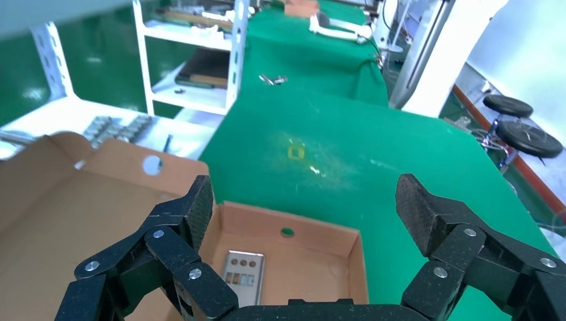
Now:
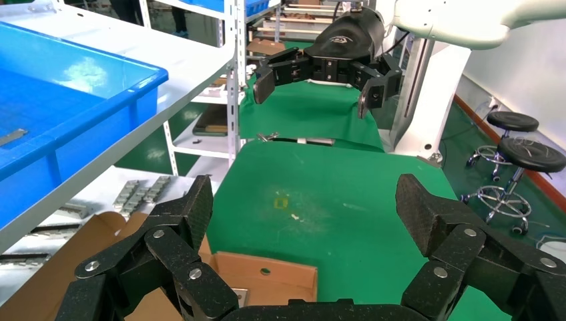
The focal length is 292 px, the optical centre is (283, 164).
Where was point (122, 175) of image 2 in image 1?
[89, 109]
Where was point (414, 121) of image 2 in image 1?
[417, 92]
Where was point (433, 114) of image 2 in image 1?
[437, 87]
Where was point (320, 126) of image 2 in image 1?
[324, 83]
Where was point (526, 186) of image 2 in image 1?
[509, 172]
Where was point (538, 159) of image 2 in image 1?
[536, 144]
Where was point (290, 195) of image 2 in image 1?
[306, 145]
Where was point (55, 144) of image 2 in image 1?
out of view
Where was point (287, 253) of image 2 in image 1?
[309, 213]
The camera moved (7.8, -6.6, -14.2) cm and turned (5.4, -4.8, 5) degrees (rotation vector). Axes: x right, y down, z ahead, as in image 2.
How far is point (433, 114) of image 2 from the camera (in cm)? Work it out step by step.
In image 1: (437, 87)
Lens distortion: small
Without the rotation = (437, 87) rotated by (-5.4, 4.8, -5) degrees = (459, 98)
Parallax in x = 459 − 433 = 26 px
Pixels from centre = 459 − 283 = 176 px
Depth = (focal length × move right − pixels from centre × move ahead) / parallax = (292 × 7.8 − 176 × (-14.2)) / 26 = (2277.6 − (-2499.2)) / 26 = 4776.8 / 26 = 183.7 cm
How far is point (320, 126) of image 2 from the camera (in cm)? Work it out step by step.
In image 1: (324, 83)
Lens distortion: small
Without the rotation = (324, 83) rotated by (-5.4, 4.8, -5) degrees = (342, 107)
Parallax in x = 342 − 320 = 22 px
Pixels from centre = 342 − 283 = 59 px
Depth = (focal length × move right − pixels from centre × move ahead) / parallax = (292 × 7.8 − 59 × (-14.2)) / 22 = (2277.6 − (-837.8)) / 22 = 3115.4 / 22 = 141.6 cm
